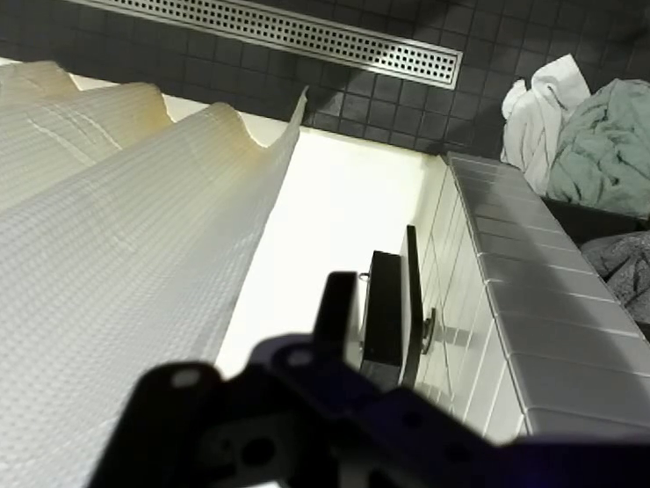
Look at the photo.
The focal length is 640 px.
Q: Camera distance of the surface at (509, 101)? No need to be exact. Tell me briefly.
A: From the lens, the surface at (509, 101) is about 121cm away.
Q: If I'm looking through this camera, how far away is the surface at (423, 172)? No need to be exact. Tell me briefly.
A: Measured from the camera, the surface at (423, 172) is 129cm away.
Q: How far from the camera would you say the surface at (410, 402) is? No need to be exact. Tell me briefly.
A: The z-distance from the camera to the surface at (410, 402) is 9cm.
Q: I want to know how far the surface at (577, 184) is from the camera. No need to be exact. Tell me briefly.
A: From the lens, the surface at (577, 184) is about 116cm away.
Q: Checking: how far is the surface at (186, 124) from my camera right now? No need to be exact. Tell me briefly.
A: The distance from the camera to the surface at (186, 124) is 103cm.
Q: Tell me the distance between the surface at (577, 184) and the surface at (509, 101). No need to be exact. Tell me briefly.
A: Between the surface at (577, 184) and the surface at (509, 101), the distance is 21cm.
